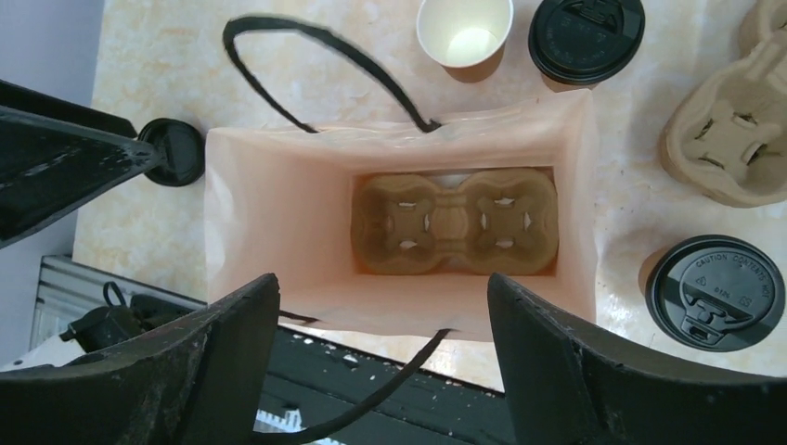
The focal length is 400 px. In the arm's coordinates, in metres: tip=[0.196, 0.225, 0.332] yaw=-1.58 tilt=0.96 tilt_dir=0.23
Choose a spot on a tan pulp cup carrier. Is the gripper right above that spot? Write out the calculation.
Tan pulp cup carrier: at (722, 150)
Going straight down, the gripper lands at: (474, 259)
Error right in the image ~ 0.222 m
Error up in the image ~ 0.101 m
Image right, in the arm's axes = (cos(yaw), sin(yaw)) = (cos(-1.58), sin(-1.58)) = (-0.009, -1.000)
Image up, in the arm's axes = (-sin(yaw), cos(yaw)) = (1.000, -0.009)
Move = error right * image right + error up * image up = 0.222 * (-0.009, -1.000) + 0.101 * (1.000, -0.009) = (0.099, -0.223) m
New position = tip + move = (0.196, 0.225) + (0.099, -0.223) = (0.295, 0.002) m
Length of the move = sqrt(0.099**2 + (-0.223)**2) = 0.244 m
Lined up (within 0.02 m)? 0.244 >= 0.02, so no
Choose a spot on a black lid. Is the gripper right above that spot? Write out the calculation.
Black lid: at (586, 31)
Going straight down, the gripper lands at: (474, 259)
Error right in the image ~ 0.101 m
Error up in the image ~ 0.191 m
Image right, in the arm's axes = (cos(yaw), sin(yaw)) = (cos(-1.58), sin(-1.58)) = (-0.009, -1.000)
Image up, in the arm's axes = (-sin(yaw), cos(yaw)) = (1.000, -0.009)
Move = error right * image right + error up * image up = 0.101 * (-0.009, -1.000) + 0.191 * (1.000, -0.009) = (0.190, -0.103) m
New position = tip + move = (0.196, 0.225) + (0.190, -0.103) = (0.386, 0.122) m
Length of the move = sqrt(0.190**2 + (-0.103)**2) = 0.216 m
Lined up (within 0.02 m)? 0.216 >= 0.02, so no
